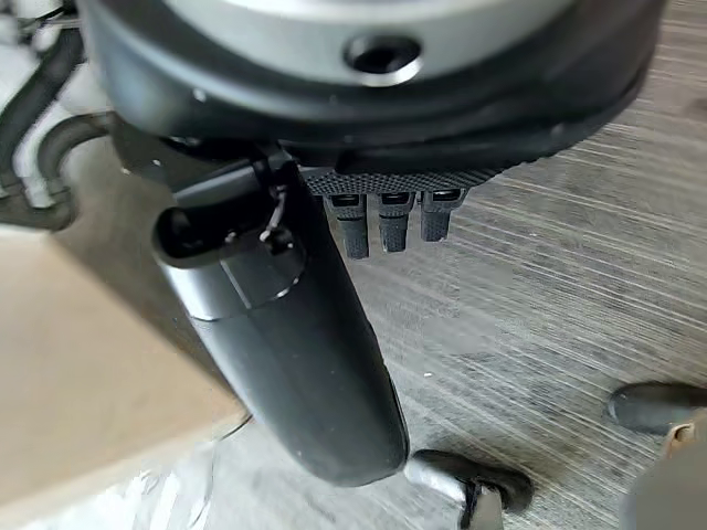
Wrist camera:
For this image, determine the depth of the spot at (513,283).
Around 0.59 m
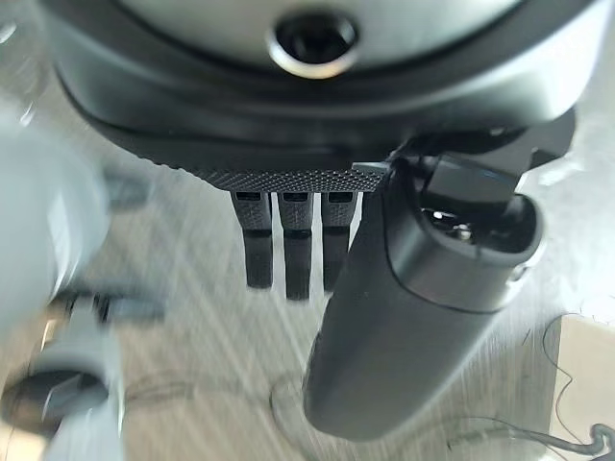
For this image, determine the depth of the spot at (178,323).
Around 0.70 m
